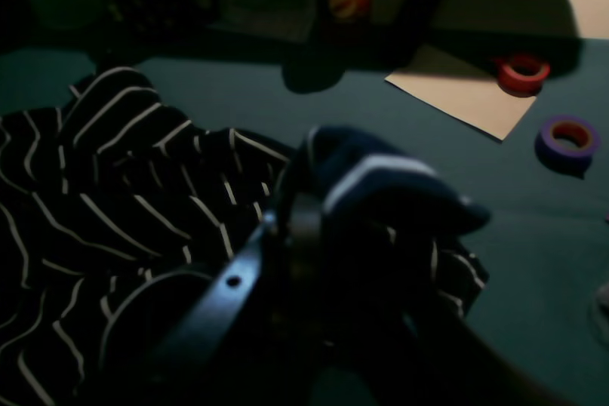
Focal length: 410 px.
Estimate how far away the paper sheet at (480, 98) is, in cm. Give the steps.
Actual size ≈ 12.9 cm
Edge pixels: (410, 63), (520, 119)
Size in the image = √((520 − 410)² + (119 − 63)²) = 123 px
Distance = focal length × actual size / size in the image = 410 × 12.9 / 123 = 43.0 cm
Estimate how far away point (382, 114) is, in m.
0.412
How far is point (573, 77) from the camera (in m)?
0.441
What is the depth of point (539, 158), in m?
0.386
